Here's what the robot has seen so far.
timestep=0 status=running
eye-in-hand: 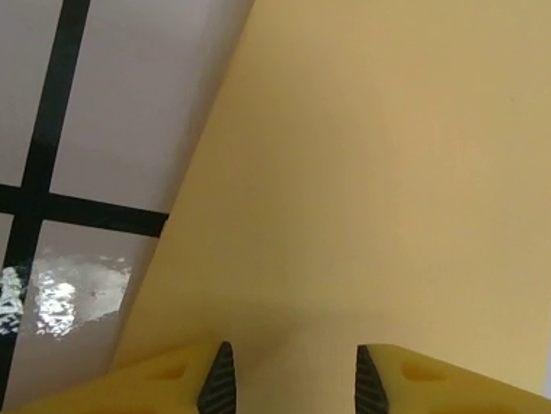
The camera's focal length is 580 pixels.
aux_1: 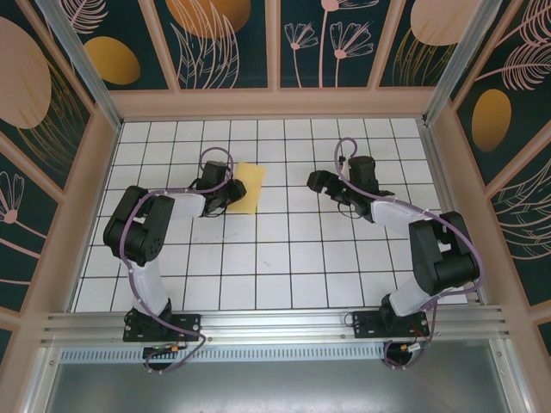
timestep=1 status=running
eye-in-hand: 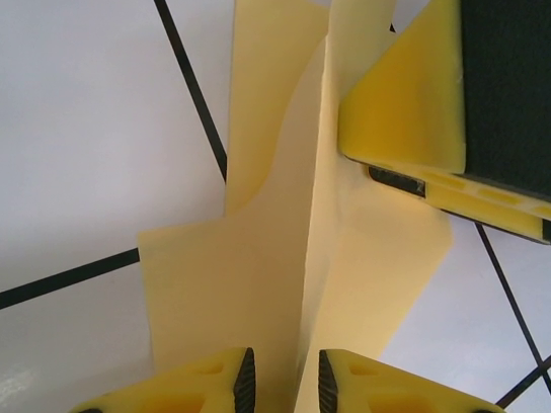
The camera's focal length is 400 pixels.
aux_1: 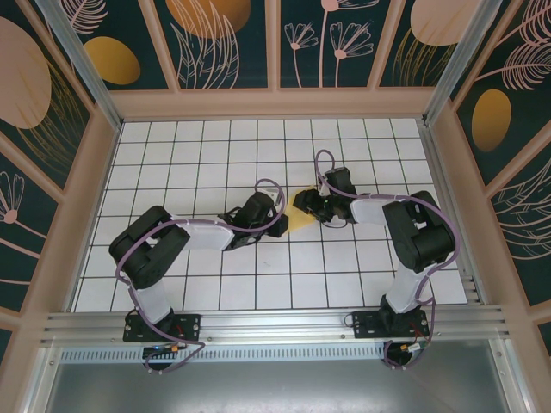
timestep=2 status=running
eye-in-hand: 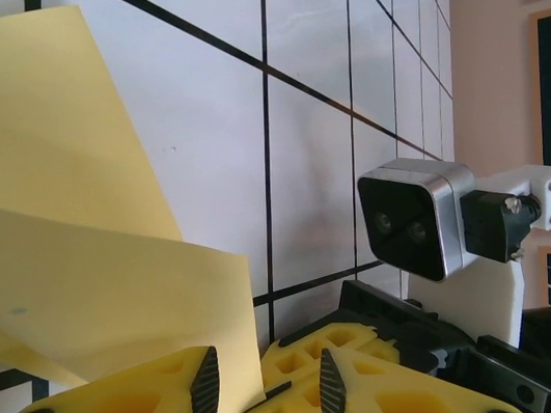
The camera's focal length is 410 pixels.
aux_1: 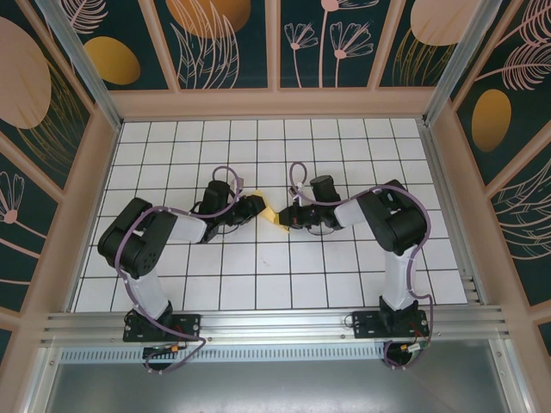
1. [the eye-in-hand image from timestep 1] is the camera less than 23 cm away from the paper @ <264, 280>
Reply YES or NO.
YES
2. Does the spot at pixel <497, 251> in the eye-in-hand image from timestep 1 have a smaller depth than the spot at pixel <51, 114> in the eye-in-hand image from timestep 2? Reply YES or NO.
NO
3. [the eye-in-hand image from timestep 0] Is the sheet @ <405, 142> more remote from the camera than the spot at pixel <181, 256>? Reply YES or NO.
YES
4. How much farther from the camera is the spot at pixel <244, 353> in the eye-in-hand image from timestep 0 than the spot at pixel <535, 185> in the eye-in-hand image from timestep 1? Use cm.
3.3 cm
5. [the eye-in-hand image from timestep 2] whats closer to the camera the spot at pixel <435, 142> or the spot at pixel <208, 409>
the spot at pixel <208, 409>
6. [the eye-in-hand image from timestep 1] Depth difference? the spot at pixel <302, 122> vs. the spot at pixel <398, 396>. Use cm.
7.5 cm
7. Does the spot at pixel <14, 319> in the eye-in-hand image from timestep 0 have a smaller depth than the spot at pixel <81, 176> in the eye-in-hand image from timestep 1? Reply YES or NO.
YES
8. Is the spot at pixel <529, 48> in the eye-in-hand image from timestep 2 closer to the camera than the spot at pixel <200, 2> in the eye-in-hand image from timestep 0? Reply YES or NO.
NO
